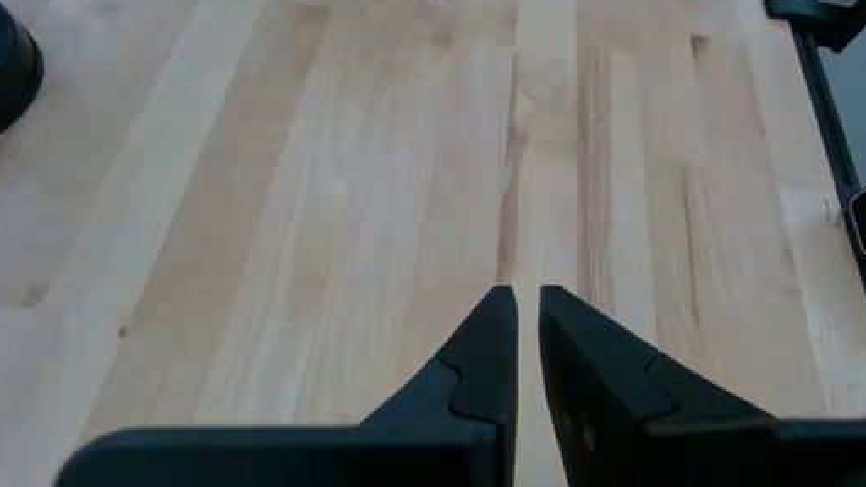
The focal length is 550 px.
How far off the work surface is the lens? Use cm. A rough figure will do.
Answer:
The lens's height over the work surface is 29 centimetres.
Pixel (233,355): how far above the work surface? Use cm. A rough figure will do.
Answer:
Measured up from the work surface, pixel (233,355) is at 0 centimetres.
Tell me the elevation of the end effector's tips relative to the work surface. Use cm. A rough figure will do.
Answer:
To bring its tips level with the work surface, the hand must descend 18 centimetres.
